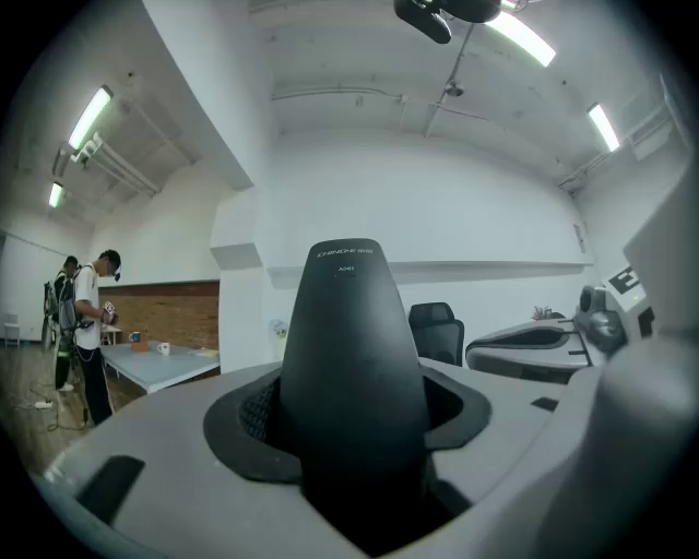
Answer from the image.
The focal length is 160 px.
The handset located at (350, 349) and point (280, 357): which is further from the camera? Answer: Point (280, 357), I'd say.
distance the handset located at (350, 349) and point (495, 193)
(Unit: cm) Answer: Looks like 238.8 centimeters.
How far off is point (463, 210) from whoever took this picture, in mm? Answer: Its depth is about 1345 millimeters.
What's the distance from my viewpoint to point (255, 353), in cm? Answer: Maybe 102.1 centimeters.
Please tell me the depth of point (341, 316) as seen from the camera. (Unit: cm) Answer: It's roughly 8.6 centimeters from the lens.
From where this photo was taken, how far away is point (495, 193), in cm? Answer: About 142.7 centimeters from the camera.
